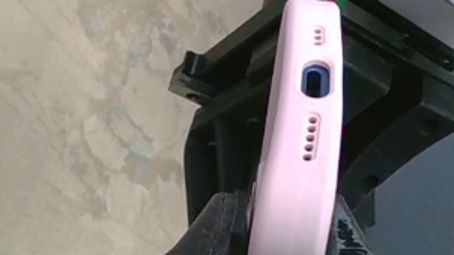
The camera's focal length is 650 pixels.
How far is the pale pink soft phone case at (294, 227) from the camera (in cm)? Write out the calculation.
Actual size ≈ 1.3 cm
Opposite edges: (249, 219), (328, 233)
Apparent size = √((328 - 249)² + (233 - 219)²) = 80 px
Distance from the camera = focal length · actual size / apparent size = 650 · 1.3 / 80 = 10.6 cm
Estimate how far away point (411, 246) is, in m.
0.60
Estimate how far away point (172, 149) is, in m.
0.49
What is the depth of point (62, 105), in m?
0.45
